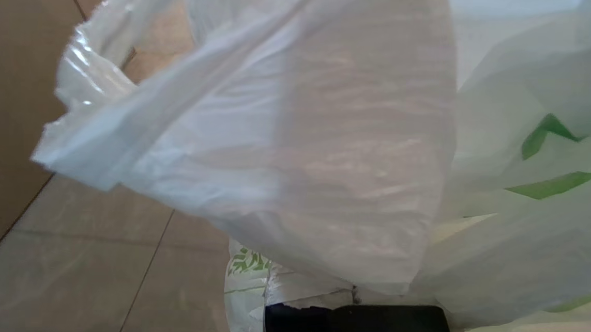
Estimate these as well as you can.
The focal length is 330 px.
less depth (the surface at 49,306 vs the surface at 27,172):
the surface at 49,306
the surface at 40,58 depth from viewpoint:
93.4 cm
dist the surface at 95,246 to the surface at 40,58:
54.3 cm
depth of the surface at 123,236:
84.7 cm
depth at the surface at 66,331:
70.0 cm
